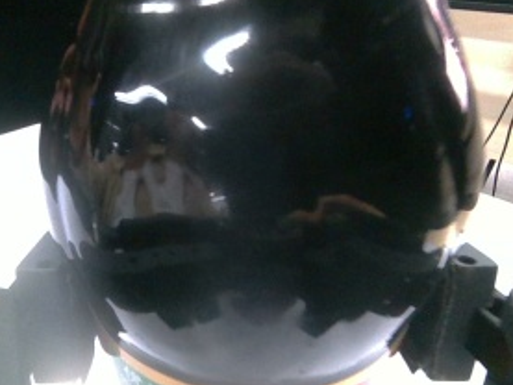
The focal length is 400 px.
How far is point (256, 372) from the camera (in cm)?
7.2
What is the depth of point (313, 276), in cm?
6.2
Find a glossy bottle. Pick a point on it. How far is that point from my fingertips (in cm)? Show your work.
Where the fingertips would meet: pixel (231, 221), depth ≈ 11.2 cm
Glossy bottle: pixel (262, 147), depth ≈ 5.5 cm
Forward = object depth − fingertip depth = 5.5 − 11.2 = -5.7 cm
Right of the fingertips ≈ 0.0 cm
Down from the fingertips ≈ -1.3 cm
Total distance = √(forward² + right² + down²) = √((-5.7)² + 0.0² + (-1.3)²) = 5.8 cm
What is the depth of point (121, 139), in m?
0.060
